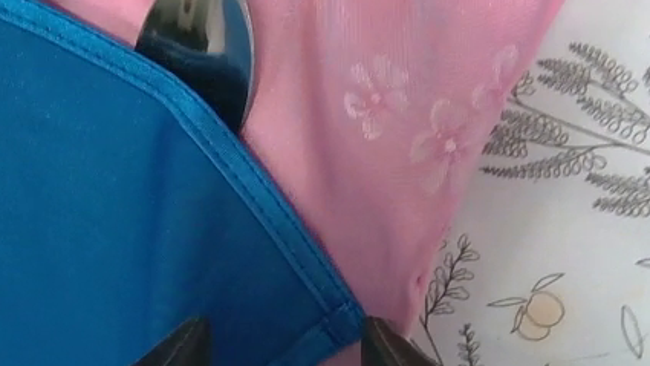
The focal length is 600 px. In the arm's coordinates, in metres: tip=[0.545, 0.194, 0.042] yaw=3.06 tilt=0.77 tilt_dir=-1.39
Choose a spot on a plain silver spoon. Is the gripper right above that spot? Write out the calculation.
Plain silver spoon: pixel (195, 32)
Spot straight below the gripper: (291, 325)
Error right in the picture ~ -0.023 m
Error up in the picture ~ 0.073 m
Picture right, in the arm's axes = (cos(yaw), sin(yaw)) = (cos(3.06), sin(3.06)) = (-0.997, 0.082)
Picture up, in the arm's axes = (-sin(yaw), cos(yaw)) = (-0.082, -0.997)
Move = error right * picture right + error up * picture up = -0.023 * (-0.997, 0.082) + 0.073 * (-0.082, -0.997) = (0.017, -0.075) m
Goal = tip + move = (0.545, 0.194) + (0.017, -0.075) = (0.562, 0.119) m
Distance to move = sqrt(0.017**2 + (-0.075)**2) = 0.077 m
Lined up (within 0.02 m)? 0.077 >= 0.02, so no
